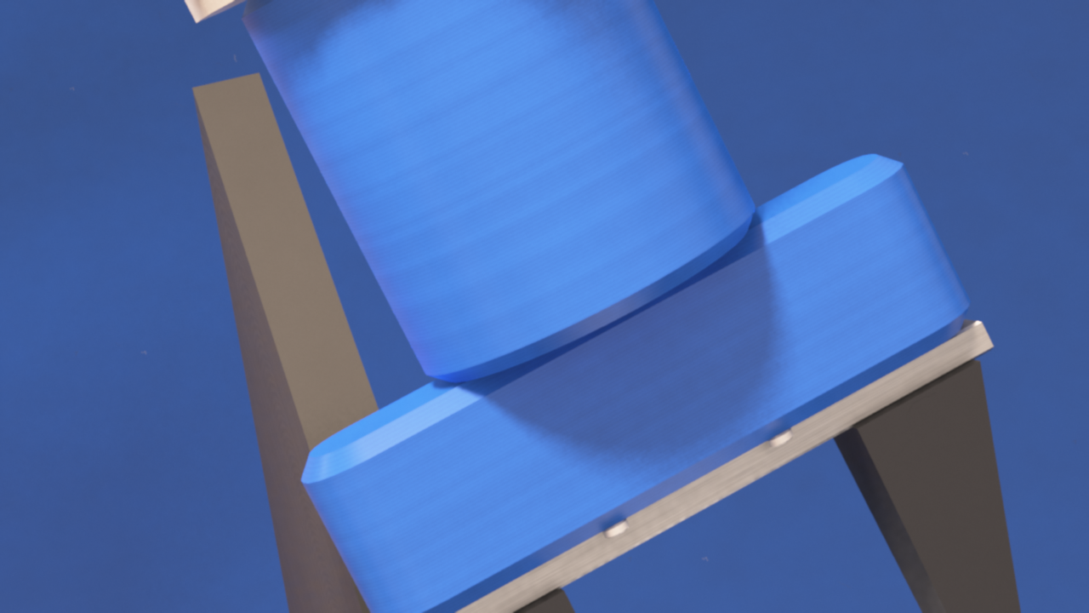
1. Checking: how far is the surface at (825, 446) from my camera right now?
Around 212 centimetres
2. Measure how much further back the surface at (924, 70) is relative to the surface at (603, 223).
Around 197 centimetres
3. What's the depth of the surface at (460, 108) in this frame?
Around 46 centimetres
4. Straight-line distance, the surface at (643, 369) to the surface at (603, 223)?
Around 3 centimetres
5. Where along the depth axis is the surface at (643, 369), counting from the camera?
Around 48 centimetres
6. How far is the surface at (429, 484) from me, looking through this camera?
Around 48 centimetres
